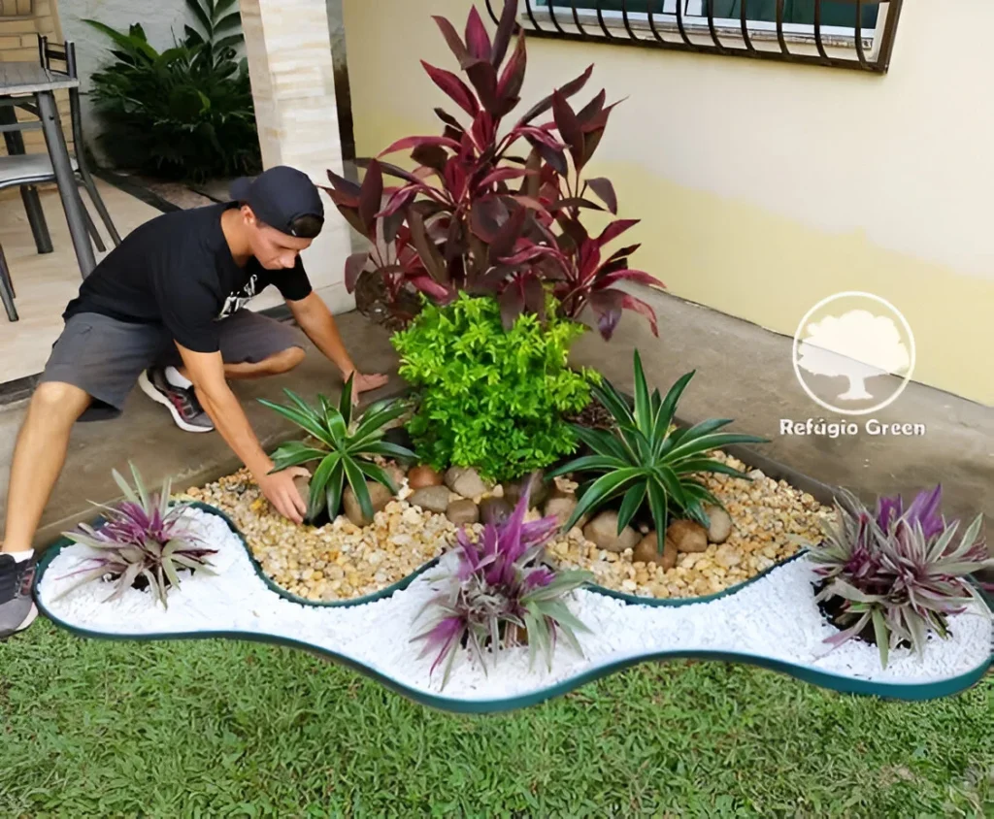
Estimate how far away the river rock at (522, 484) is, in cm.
236.1
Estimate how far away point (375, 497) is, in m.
2.355
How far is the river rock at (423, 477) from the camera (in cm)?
244.7
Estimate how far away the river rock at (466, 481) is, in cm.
241.8
